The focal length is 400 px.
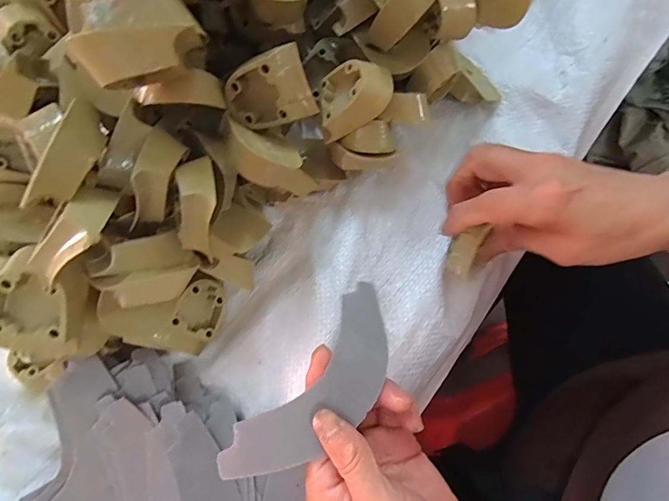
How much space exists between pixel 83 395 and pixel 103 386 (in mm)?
11

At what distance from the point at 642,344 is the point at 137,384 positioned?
0.507 metres

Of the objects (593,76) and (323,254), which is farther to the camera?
(593,76)

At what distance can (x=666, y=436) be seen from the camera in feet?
0.783

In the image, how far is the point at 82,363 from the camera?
0.239 m

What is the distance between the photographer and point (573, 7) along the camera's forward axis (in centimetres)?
32.6

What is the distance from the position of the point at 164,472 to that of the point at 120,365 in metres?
0.070

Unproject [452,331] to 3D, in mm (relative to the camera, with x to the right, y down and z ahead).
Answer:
(83, 57, 278)

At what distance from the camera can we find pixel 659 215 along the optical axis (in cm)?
21.4

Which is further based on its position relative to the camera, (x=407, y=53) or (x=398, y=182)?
(x=398, y=182)

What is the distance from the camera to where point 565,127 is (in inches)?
12.25

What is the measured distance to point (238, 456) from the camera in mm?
201

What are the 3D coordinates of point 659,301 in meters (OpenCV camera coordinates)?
(0.358, 0.056, 0.436)

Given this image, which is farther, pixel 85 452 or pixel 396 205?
pixel 396 205

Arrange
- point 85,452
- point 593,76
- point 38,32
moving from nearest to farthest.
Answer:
1. point 85,452
2. point 38,32
3. point 593,76

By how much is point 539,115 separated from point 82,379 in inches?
14.61

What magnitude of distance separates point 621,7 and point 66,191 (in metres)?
0.417

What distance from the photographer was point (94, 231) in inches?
7.27

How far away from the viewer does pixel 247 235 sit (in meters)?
0.249

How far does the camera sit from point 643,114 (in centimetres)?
82.2

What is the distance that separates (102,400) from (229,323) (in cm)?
8.9

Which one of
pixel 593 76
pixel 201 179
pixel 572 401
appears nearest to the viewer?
pixel 201 179

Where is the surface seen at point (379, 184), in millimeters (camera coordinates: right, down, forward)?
(34, -51, 304)
